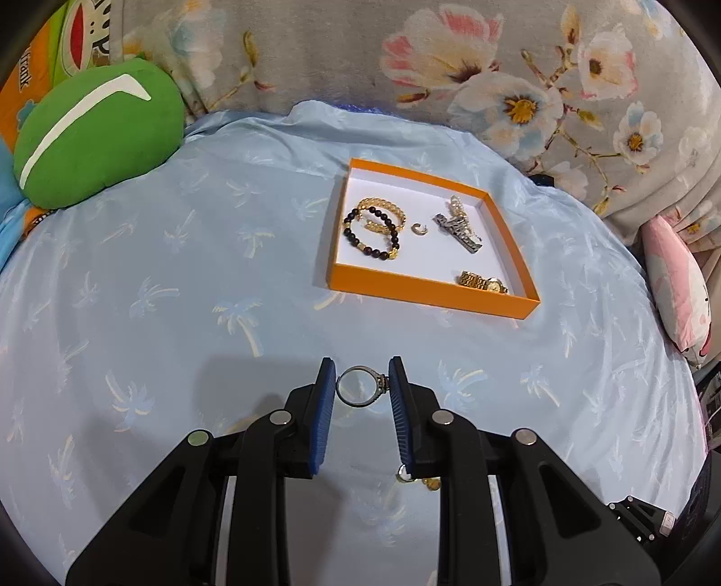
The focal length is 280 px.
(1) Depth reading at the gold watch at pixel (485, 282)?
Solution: 0.262 m
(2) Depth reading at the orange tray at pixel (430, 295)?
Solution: 0.231 m
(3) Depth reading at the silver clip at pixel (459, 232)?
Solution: 0.313 m
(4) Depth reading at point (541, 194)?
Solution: 0.411 m
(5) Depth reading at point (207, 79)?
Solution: 0.326 m
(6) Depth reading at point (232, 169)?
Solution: 0.312 m
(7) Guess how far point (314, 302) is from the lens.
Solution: 0.219 m
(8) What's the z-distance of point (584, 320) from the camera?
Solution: 0.280 m
